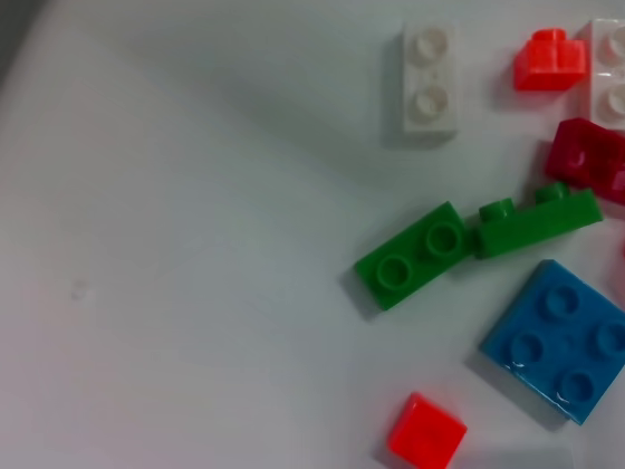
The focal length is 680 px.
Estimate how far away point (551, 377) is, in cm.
17.7
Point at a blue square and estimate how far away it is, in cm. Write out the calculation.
Location: (564, 341)
Edge pixels: (529, 386), (599, 292)
Apparent span = sqrt((599 - 529)**2 + (386 - 292)**2) = 117 px
Actual span ~ 3.1 cm
Depth = focal length * actual span / apparent span = 680 * 3.1 / 117 = 18.0 cm
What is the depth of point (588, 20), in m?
0.195
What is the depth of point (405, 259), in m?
0.179
